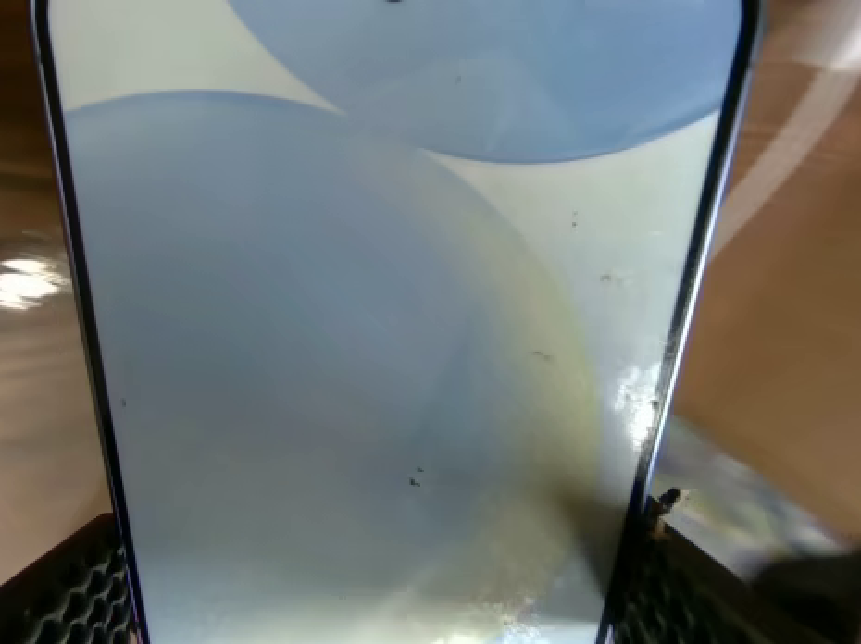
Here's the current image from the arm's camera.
Quick one: fingertip distance to the phone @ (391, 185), in centimeters? About 5.7 centimeters
